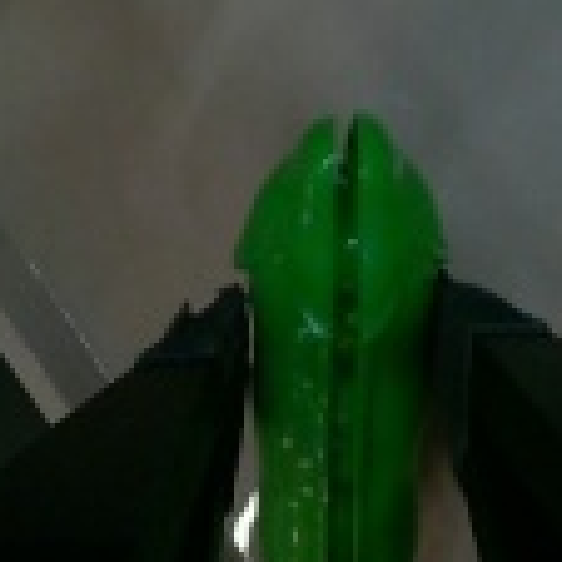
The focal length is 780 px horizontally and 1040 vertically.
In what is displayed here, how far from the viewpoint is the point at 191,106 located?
179 millimetres

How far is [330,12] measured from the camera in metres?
0.17

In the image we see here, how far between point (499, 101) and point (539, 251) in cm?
2.4

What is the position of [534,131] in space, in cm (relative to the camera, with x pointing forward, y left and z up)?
(15.7, -5.2, 2.3)

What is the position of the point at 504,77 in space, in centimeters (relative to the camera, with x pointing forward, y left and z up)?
(15.8, -4.6, 3.1)

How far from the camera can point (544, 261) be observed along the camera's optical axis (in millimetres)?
157

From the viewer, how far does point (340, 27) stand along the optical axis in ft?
0.55

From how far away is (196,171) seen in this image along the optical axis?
181mm

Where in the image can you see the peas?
[340, 415]

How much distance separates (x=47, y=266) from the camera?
7.83 inches

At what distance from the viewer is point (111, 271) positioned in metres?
0.19

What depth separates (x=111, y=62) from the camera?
18.4cm
